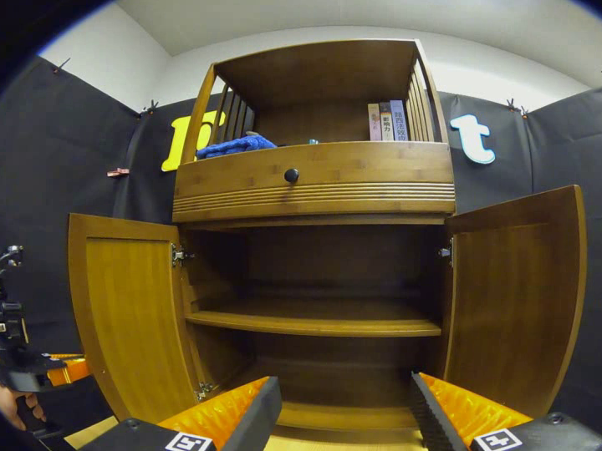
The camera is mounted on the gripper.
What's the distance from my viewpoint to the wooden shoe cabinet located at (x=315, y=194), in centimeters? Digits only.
45.5
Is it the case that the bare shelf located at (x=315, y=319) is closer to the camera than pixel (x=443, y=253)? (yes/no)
No.
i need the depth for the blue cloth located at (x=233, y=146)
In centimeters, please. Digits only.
55.4
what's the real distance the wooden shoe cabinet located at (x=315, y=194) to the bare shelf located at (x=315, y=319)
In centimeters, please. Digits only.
28.3
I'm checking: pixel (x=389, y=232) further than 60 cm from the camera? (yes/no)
Yes.
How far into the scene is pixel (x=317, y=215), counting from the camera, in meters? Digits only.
0.461
